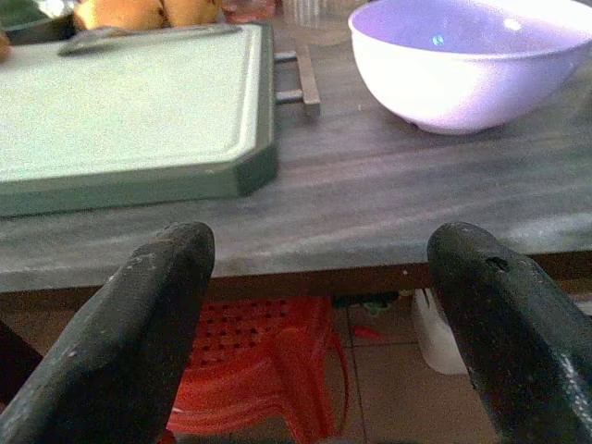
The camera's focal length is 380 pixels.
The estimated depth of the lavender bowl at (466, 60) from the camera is 0.18 m.
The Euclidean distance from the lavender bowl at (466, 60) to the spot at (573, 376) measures 0.16 m.
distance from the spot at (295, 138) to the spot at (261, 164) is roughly 0.05 m
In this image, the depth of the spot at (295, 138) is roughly 0.25 m.
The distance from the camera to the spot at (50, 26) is 0.44 m.
